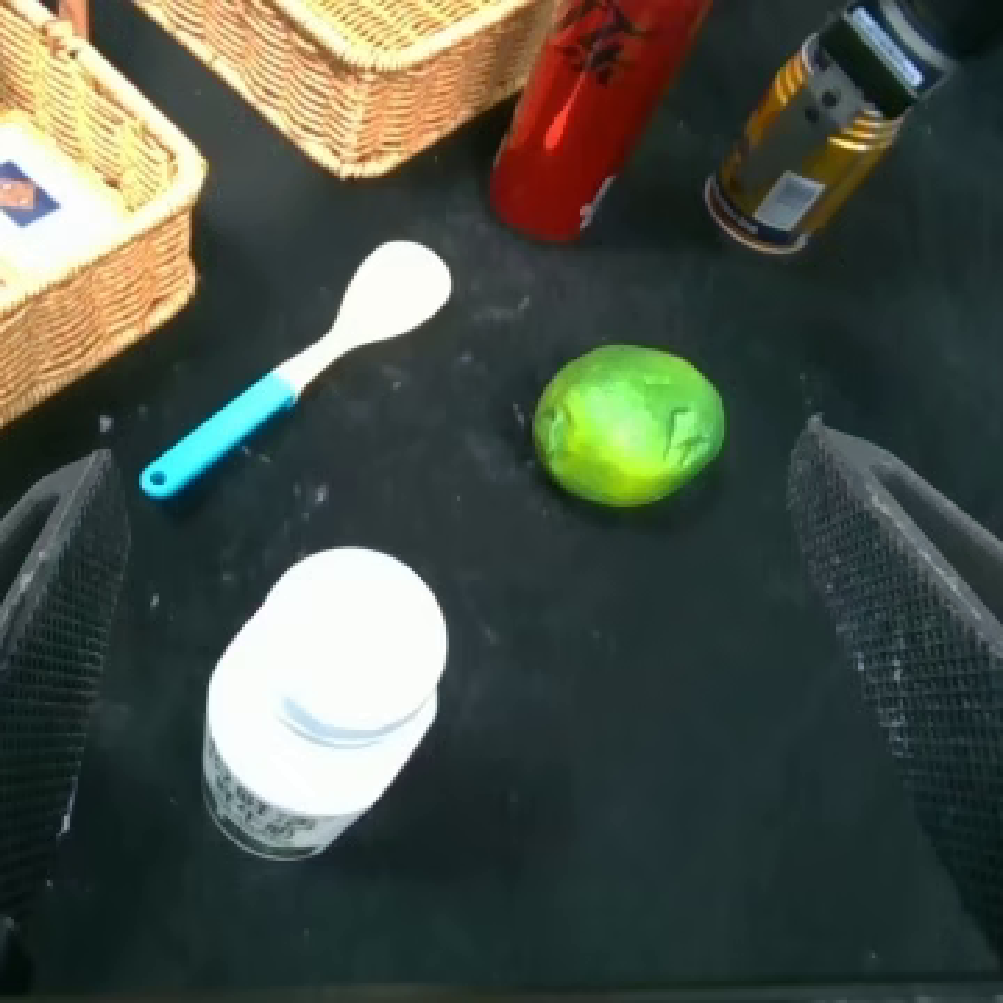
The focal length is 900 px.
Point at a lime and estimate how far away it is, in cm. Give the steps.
Pixel: (633, 422)
Opposite edges: (562, 489), (688, 363)
Span in pixels = sqrt((688 - 562)^2 + (489 - 363)^2) = 178 px
Physical span: about 7.1 cm
Distance = focal length * physical span / span in pixels = 900 * 7.1 / 178 = 35.9 cm
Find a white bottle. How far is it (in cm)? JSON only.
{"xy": [319, 695], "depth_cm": 18.3}
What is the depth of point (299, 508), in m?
0.361
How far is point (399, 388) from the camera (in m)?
0.399
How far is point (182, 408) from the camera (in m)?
0.372
